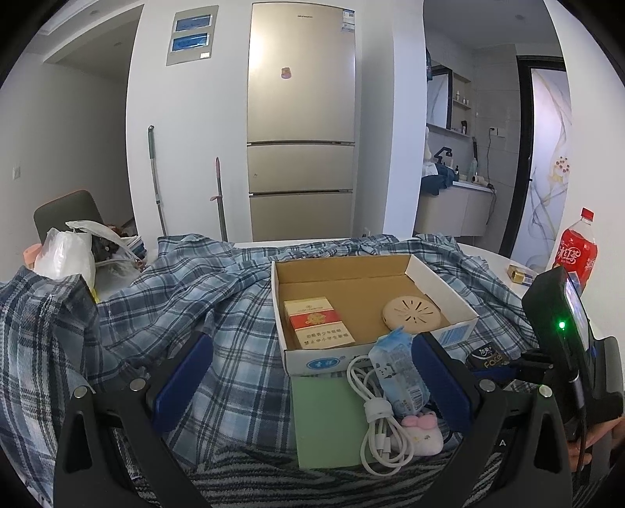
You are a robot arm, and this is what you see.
I'd like to know the distance between the surface at (x=347, y=186) and the surface at (x=384, y=75). I need it in mm. Answer in JSON.
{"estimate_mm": 800}

Distance of the surface at (x=331, y=115) from the lens? I need it in mm. Answer in JSON.
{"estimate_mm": 996}

Give the range difference of the surface at (x=347, y=186) relative to the surface at (x=423, y=317). I need it in mm. Answer in JSON.
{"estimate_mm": 896}

